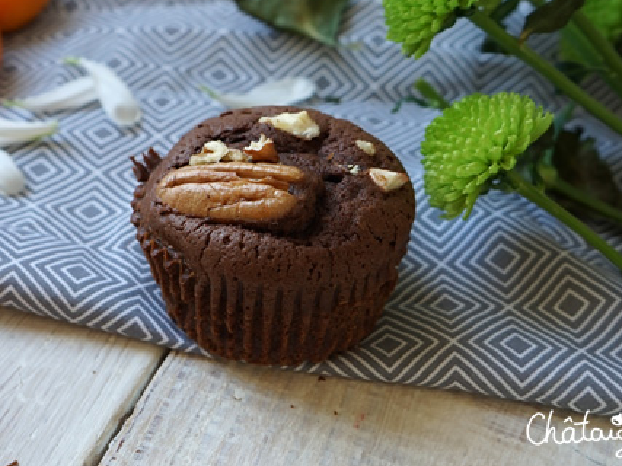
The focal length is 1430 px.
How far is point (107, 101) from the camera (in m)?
0.451
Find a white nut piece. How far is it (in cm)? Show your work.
Position in the image: (293, 124)
Opposite edges: (261, 117), (319, 130)
Size in pixels = √((319 − 261)² + (130 − 117)²) = 59 px
Actual size ≈ 1.6 cm
Distance = focal length × actual size / size in pixels = 1430 × 1.6 / 59 = 38.8 cm
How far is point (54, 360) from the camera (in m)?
0.373
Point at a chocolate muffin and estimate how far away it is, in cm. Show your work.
Position in the image: (274, 232)
Opposite edges: (131, 217), (405, 246)
Size in pixels = √((405 − 131)² + (246 − 217)²) = 276 px
Actual size ≈ 6.8 cm
Distance = focal length × actual size / size in pixels = 1430 × 6.8 / 276 = 35.2 cm
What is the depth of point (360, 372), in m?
0.365
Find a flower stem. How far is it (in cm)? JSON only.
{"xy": [587, 238], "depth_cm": 37.4}
